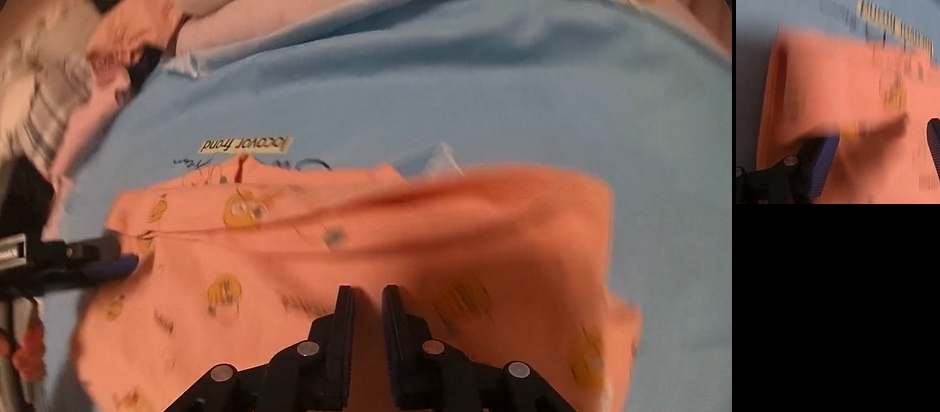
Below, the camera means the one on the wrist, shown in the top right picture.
Judge whether the orange garment @ <860, 114> lies more than 6.5 in away from the camera. Reply YES or NO.
=> NO
Could you tell me how far apart the surface at <808, 164> and the orange garment @ <860, 114> really are (inches)? Roughly is fine.
=> Roughly 2 in.
Need depth of the surface at <738, 80> from the camera. Report lengths in inches. Roughly is fine.
=> Roughly 4 in.
What's the depth to the surface at <839, 188> (inches)? Roughly is fine.
=> That's 4 in.
Hey, which is nearer the camera, the surface at <808, 164> or the surface at <879, 117>?
=> The surface at <808, 164> is in front.
What's the camera depth reading for the surface at <880, 139> (inches)? Roughly is fine.
=> Looks like 5 in.
Using depth, how far is the surface at <838, 13> from the surface at <872, 150> (inches)? Roughly is fine.
=> About 4 in apart.
Estimate the distance from the camera to the surface at <872, 150>. Report lengths in inches. Roughly is fine.
=> It's 5 in away.
